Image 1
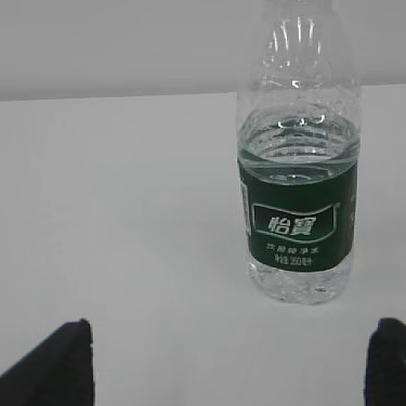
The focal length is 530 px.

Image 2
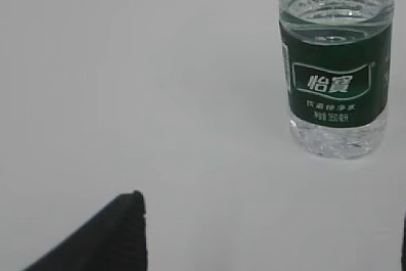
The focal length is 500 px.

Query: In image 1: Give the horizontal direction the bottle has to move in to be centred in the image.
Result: left
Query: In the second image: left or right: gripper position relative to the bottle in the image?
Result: left
